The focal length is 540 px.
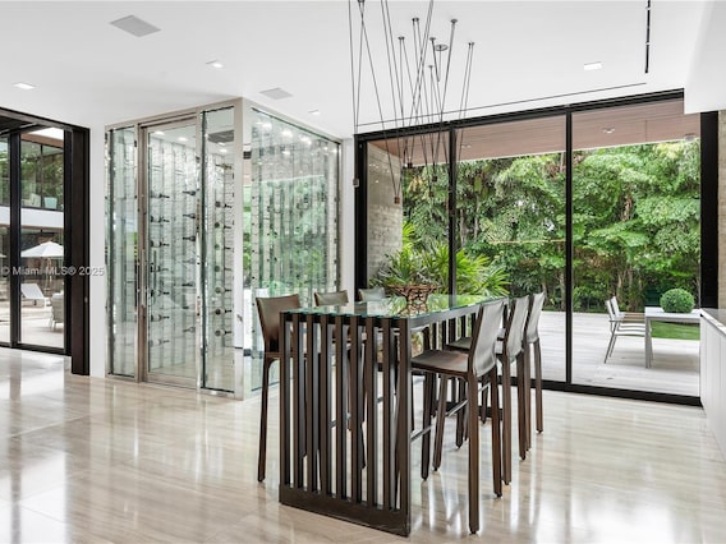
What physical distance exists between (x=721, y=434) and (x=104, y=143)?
19.7 ft

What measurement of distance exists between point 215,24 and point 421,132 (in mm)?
2299

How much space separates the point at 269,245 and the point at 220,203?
2.02 feet

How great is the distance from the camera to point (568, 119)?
5.23 metres

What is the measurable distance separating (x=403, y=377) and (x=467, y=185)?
3.73 m

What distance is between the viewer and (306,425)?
8.79ft

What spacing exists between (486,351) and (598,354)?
2968 millimetres

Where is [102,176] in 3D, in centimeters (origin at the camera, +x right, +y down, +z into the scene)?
(-280, -103, 574)

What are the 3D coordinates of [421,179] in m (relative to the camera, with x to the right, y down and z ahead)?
(0.66, -1.05, 6.16)

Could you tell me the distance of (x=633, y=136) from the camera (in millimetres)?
5095

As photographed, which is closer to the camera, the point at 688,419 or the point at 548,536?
the point at 548,536

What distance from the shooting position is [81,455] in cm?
341

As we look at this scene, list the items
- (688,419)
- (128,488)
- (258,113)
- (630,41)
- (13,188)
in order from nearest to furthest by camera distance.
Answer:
(128,488)
(630,41)
(688,419)
(258,113)
(13,188)

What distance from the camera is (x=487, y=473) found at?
317 cm

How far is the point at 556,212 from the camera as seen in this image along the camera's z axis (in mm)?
5313

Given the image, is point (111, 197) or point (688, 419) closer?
point (688, 419)

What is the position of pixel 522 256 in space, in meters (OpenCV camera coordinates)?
(1.60, -0.16, 5.48)

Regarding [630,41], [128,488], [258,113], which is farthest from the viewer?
[258,113]

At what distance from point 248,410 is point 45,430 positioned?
1508 millimetres

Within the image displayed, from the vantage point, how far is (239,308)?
4.94 m

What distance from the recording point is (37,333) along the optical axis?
6911 mm

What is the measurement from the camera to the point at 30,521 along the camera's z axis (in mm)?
2512

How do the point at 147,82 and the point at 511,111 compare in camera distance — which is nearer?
the point at 147,82
